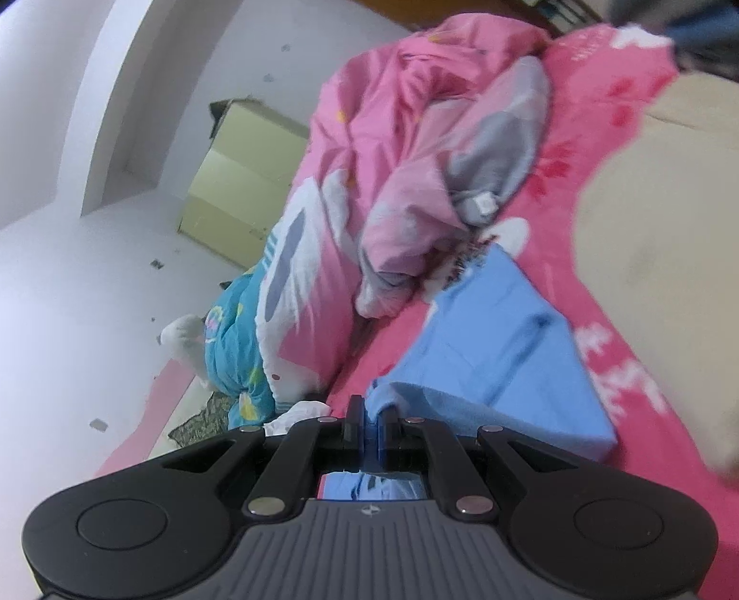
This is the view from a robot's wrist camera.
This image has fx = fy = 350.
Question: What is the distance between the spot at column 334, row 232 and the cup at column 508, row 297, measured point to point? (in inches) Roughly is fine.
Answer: Not in this picture

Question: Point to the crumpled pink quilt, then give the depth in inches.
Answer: column 421, row 158, 22 inches

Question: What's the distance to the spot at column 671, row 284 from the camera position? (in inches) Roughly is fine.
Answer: 5

